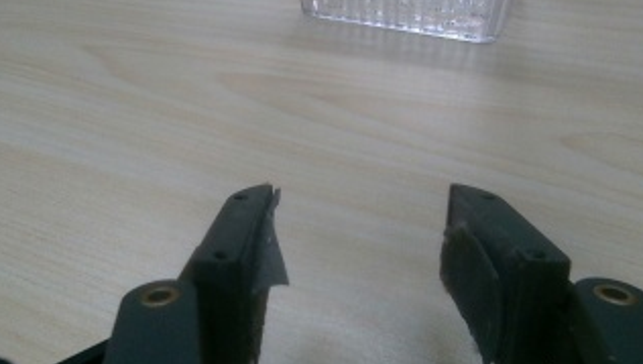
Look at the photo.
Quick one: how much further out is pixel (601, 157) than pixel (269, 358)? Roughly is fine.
3 centimetres
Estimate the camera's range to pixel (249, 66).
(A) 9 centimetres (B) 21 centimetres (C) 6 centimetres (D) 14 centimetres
B
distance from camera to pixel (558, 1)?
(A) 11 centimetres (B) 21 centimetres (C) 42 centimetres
B
